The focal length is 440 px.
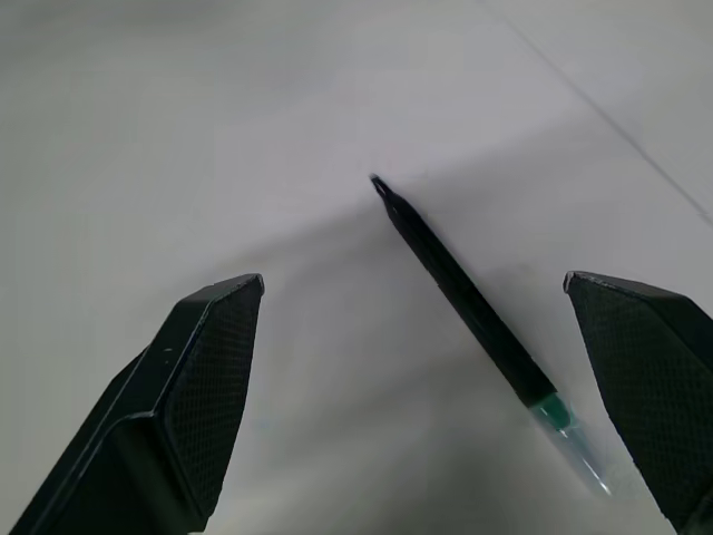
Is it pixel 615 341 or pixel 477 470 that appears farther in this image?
pixel 477 470

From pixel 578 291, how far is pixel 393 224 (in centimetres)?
10.4

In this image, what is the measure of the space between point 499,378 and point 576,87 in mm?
184

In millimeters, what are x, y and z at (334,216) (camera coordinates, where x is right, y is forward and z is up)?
(-7, 193, 22)

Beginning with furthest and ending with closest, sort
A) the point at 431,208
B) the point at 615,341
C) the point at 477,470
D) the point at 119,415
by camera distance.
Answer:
the point at 431,208, the point at 477,470, the point at 615,341, the point at 119,415

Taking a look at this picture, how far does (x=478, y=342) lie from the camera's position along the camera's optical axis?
6.69 inches

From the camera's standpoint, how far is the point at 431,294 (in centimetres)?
17.9

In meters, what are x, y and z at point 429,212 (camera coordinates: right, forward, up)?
(0.036, 0.200, 0.025)

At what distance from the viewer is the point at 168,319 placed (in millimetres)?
72

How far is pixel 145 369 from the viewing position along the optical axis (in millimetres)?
63

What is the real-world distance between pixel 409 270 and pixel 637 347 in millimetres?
111

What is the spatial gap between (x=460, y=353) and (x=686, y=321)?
101mm

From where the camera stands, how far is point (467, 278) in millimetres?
175

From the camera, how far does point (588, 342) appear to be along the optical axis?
9.5cm

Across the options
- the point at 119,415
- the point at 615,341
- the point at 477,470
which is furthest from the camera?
the point at 477,470

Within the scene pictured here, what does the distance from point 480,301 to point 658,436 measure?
9.9 cm

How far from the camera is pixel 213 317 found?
7.4 centimetres

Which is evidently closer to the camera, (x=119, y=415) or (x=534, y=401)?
(x=119, y=415)

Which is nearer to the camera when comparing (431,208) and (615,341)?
(615,341)

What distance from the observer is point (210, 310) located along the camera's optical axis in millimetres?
74

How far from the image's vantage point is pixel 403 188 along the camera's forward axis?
0.673 feet

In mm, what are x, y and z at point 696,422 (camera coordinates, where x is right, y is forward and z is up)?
(50, 63, -23)
